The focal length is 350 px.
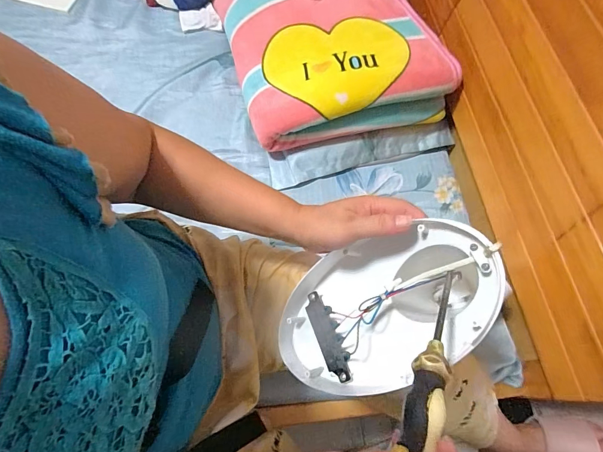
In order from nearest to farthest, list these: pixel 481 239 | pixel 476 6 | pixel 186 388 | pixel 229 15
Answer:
pixel 481 239 < pixel 186 388 < pixel 476 6 < pixel 229 15

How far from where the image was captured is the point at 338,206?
33.8cm

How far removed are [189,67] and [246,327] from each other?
643mm

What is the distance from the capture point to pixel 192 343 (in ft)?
1.191

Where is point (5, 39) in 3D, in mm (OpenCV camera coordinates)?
(-189, -118, 225)

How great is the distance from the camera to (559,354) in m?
0.531

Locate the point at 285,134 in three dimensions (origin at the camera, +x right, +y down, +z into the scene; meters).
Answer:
(-0.031, -0.172, 0.665)

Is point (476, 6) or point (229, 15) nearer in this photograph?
point (476, 6)

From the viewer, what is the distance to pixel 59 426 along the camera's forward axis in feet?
0.705

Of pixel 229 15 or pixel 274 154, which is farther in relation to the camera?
pixel 229 15

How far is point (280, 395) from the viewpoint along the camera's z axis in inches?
22.32

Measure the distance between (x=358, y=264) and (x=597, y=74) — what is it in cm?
43.1

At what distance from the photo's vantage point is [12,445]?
199 millimetres

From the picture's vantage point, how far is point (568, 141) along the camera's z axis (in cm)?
50.6

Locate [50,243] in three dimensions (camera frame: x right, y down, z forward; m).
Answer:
(-0.147, 0.010, 0.207)

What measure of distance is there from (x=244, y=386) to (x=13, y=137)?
0.368m

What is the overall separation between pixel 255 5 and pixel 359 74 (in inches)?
12.46

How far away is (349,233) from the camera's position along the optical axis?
0.329 meters

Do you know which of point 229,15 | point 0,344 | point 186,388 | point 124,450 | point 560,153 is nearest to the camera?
point 0,344

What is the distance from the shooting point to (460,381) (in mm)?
497

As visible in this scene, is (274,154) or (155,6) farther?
(155,6)

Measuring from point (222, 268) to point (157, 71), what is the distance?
0.574 metres

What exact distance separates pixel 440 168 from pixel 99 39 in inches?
33.38
